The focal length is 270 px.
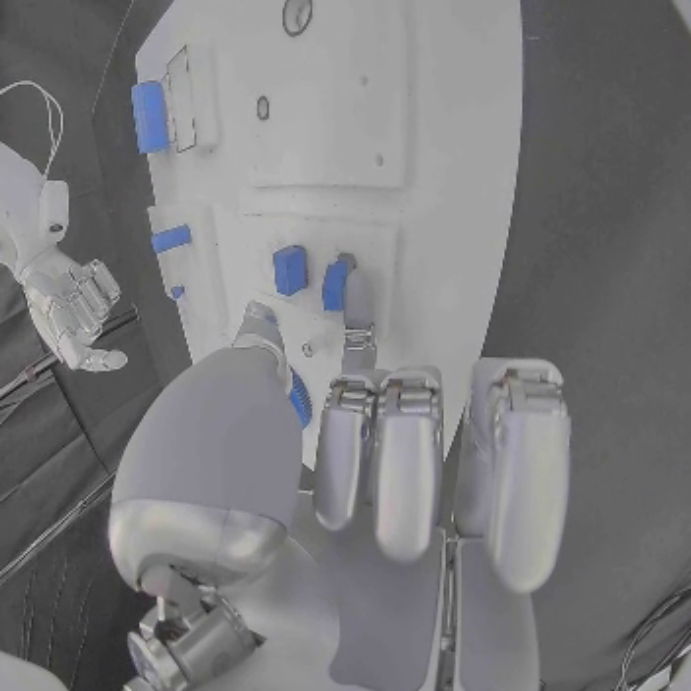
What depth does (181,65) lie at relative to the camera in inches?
5.46

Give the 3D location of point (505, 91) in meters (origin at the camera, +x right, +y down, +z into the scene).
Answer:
(0.068, -0.080, 0.079)

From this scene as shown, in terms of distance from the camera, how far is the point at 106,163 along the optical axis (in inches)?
16.25

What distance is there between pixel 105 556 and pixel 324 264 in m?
1.15

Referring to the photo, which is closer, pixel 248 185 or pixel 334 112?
pixel 334 112

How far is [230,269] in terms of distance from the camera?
227mm

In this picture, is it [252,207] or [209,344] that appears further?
[209,344]

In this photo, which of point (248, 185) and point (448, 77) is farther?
point (248, 185)

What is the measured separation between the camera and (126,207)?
1.265 feet

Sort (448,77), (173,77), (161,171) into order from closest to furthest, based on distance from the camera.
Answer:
(448,77) → (173,77) → (161,171)

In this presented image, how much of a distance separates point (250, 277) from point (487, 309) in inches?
6.66

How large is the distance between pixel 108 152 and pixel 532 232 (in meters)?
0.75

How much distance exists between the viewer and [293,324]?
204 millimetres

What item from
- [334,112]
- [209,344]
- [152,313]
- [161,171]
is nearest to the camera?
[334,112]

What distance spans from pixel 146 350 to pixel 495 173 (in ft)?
4.25

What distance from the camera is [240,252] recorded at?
209 mm

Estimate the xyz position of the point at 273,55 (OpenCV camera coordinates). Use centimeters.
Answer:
(-3.6, -13.7, 11.7)

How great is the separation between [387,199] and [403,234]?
0.02 m

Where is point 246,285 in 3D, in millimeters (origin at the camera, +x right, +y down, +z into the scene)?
(-88, -43, 222)

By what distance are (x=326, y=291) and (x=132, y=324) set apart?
1.16m

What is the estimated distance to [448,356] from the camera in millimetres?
141

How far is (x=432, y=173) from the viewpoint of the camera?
11.1 centimetres

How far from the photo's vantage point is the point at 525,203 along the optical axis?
0.10 m
